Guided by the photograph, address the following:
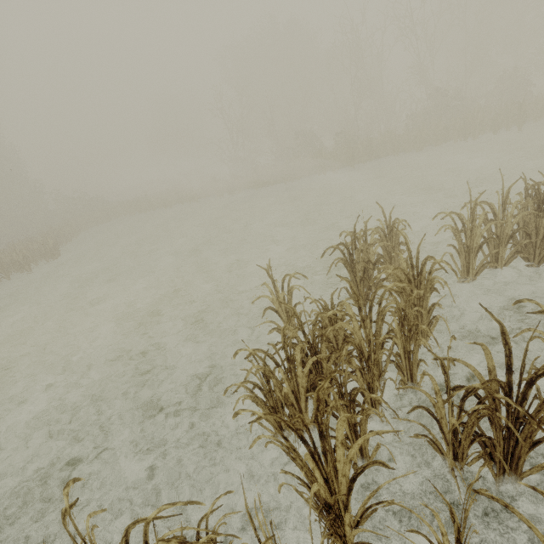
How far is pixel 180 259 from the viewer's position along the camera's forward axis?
40.5 feet

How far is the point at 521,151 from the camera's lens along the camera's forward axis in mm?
13141

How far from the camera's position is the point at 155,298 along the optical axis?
922 cm

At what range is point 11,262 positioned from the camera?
17.8 m

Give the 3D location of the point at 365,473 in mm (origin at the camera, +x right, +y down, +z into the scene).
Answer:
(1039, 2223, 3008)

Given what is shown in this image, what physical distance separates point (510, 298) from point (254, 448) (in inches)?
194

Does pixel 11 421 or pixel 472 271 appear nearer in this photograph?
pixel 472 271

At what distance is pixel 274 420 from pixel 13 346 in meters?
10.1

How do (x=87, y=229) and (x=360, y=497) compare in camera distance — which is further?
(x=87, y=229)

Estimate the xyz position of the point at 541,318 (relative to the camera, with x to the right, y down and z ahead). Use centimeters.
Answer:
(417, 72, 421)

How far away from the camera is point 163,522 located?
10.3 feet

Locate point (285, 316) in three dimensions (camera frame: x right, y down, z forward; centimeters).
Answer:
(23, 79, 483)

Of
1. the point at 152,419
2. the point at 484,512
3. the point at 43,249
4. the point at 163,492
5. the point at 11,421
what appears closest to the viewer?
the point at 484,512

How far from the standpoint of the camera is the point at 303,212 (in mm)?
13891

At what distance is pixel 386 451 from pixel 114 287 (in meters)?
11.5

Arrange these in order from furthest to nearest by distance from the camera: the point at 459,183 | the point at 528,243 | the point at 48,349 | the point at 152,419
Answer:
the point at 459,183
the point at 48,349
the point at 528,243
the point at 152,419

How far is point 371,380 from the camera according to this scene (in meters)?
3.05

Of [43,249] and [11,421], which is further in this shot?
[43,249]

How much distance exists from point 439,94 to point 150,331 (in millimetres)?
27839

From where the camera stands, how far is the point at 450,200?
32.7ft

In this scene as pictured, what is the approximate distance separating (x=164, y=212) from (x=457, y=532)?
1235 inches

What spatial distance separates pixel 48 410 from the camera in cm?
550

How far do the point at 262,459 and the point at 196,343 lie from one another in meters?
3.24
